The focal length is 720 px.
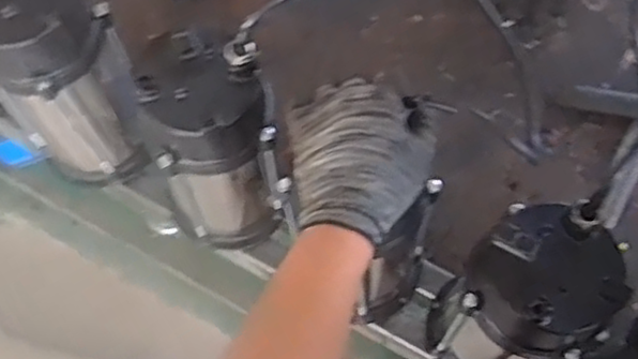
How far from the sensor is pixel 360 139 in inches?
21.71

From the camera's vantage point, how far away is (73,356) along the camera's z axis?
5.179ft

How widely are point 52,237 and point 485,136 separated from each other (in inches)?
45.59

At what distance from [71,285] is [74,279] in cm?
1.6

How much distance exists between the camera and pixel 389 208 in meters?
0.540

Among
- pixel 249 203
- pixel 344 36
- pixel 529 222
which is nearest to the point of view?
pixel 529 222

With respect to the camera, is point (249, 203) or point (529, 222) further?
point (249, 203)

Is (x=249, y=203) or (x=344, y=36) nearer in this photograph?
(x=249, y=203)

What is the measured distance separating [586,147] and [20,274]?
1268mm

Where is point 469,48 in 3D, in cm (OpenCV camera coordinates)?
(20.1, -17.0, 97.2)

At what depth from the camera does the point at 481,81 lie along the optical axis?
96.3 cm

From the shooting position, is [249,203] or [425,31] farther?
[425,31]

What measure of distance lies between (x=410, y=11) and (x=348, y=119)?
46.6cm

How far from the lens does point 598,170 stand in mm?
871

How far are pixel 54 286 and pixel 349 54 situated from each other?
984mm

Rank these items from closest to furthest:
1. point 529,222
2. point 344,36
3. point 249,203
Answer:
point 529,222 → point 249,203 → point 344,36

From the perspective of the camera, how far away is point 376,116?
1.815 ft

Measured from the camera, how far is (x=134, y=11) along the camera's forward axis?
962mm

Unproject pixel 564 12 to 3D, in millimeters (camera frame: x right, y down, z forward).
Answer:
(337, -225, 1003)

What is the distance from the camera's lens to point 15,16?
0.687 metres

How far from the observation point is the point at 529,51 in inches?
37.29

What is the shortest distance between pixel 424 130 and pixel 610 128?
0.425 meters

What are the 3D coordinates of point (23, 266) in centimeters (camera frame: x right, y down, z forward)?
(-66.1, 19.8, 163.9)
